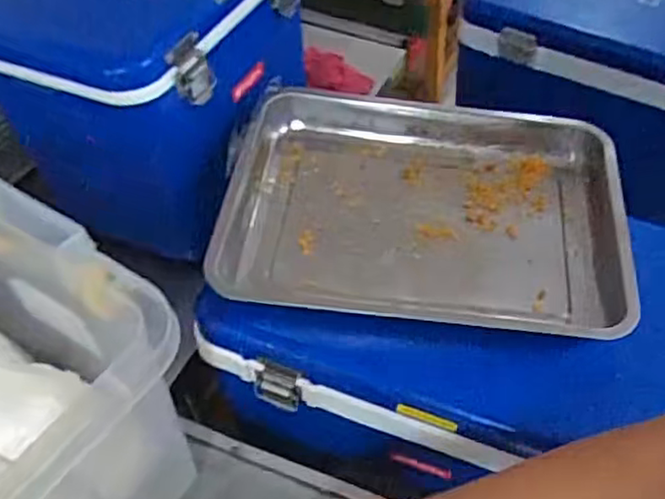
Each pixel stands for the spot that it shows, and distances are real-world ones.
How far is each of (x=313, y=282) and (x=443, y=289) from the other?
0.414ft

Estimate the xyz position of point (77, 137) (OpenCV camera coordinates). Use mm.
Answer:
(-250, -111, 725)

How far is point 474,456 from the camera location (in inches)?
23.63

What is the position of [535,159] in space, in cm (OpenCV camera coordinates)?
(23.4, -10.3, 75.0)

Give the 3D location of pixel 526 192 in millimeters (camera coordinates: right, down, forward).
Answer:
(219, -63, 738)

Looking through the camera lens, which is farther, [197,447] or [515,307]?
[197,447]

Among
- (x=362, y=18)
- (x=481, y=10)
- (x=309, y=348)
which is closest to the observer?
(x=309, y=348)

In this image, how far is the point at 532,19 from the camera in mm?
965

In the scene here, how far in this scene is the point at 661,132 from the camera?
3.171 feet

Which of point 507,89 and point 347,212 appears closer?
point 347,212

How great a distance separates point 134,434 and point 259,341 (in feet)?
0.441

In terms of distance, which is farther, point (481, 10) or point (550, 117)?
point (481, 10)

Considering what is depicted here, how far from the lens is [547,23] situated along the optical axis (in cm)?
96.3

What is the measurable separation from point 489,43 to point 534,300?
49.8 centimetres

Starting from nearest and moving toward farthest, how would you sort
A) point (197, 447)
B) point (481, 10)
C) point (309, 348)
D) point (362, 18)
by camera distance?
1. point (309, 348)
2. point (197, 447)
3. point (481, 10)
4. point (362, 18)

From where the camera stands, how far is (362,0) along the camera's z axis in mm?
1838

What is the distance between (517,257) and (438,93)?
148.9 centimetres

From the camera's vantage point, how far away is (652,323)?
2.029ft

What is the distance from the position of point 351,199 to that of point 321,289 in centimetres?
12.5

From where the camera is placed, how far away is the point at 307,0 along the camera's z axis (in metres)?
1.934

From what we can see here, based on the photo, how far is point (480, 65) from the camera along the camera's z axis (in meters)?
1.008

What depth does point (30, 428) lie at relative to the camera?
0.552 metres

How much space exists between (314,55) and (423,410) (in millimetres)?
614
